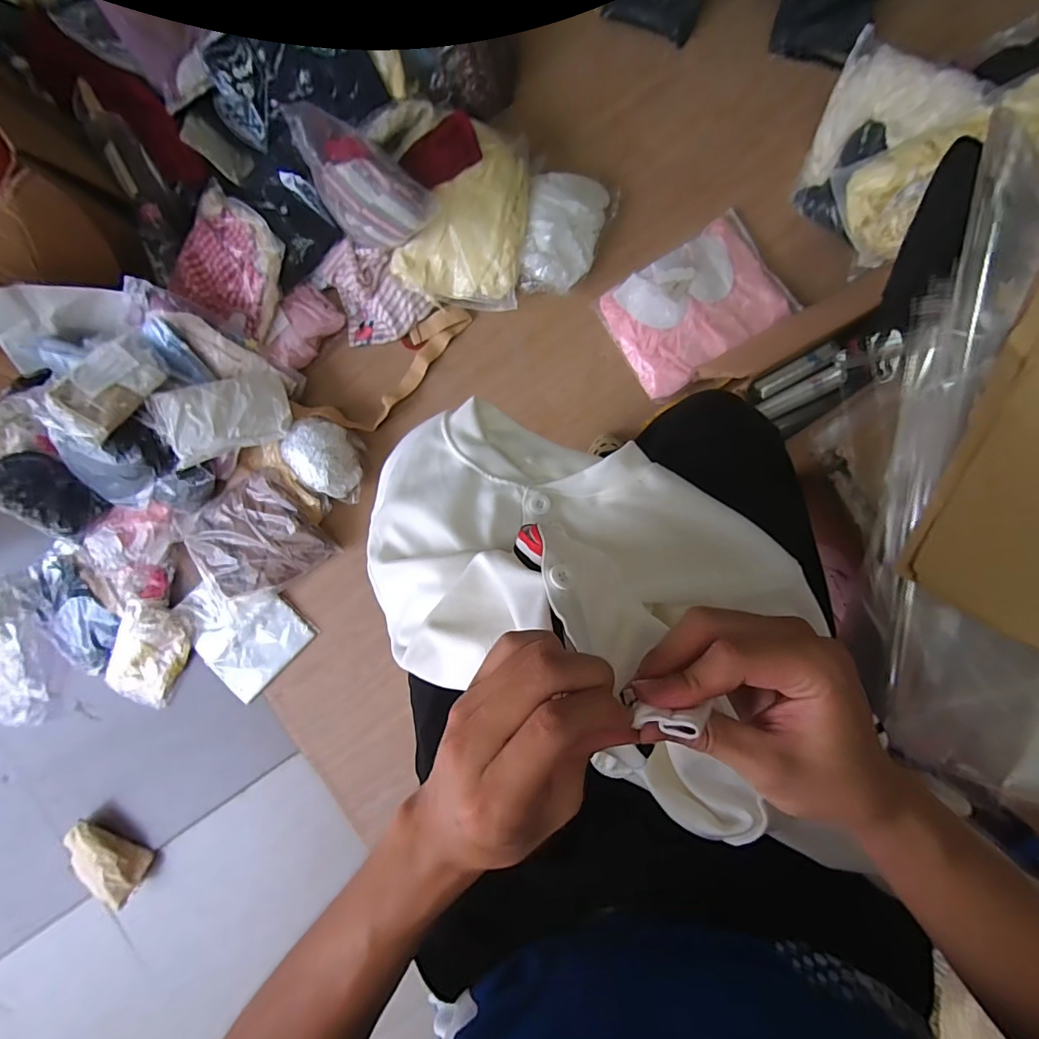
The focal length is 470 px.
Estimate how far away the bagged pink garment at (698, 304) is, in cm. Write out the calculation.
Edge pixels: (622, 354), (762, 259)
Physical size ≈ 33.1 cm
Size in the image = √((762 − 622)² + (354 − 259)²) = 169 px
Distance = focal length × physical size ÷ size in the image = 470 × 33.1 ÷ 169 = 92.1 cm
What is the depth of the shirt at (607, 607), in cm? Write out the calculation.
Edge pixels: (370, 584), (870, 863)
Physical size ≈ 42.6 cm
Size in the image = √((870 − 370)² + (863 − 584)²) = 573 px
Distance = focal length × physical size ÷ size in the image = 470 × 42.6 ÷ 573 = 34.9 cm
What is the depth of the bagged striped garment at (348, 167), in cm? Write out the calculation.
Edge pixels: (282, 109), (418, 232)
Physical size ≈ 31.4 cm
Size in the image = √((418 − 282)² + (232 − 109)²) = 183 px
Distance = focal length × physical size ÷ size in the image = 470 × 31.4 ÷ 183 = 80.6 cm
